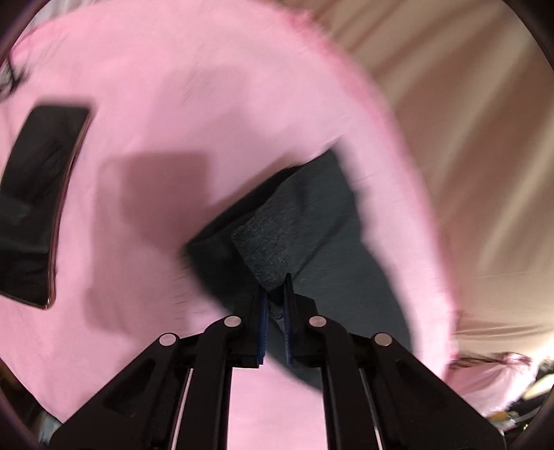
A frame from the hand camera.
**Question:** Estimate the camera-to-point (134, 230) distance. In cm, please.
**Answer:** 12.6

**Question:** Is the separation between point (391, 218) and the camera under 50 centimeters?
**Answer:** yep

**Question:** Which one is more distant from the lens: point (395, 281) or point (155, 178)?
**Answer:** point (395, 281)

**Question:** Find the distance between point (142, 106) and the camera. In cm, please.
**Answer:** 13.7

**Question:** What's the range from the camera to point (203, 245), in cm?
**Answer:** 15.2

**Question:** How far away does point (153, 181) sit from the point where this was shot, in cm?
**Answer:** 13.9

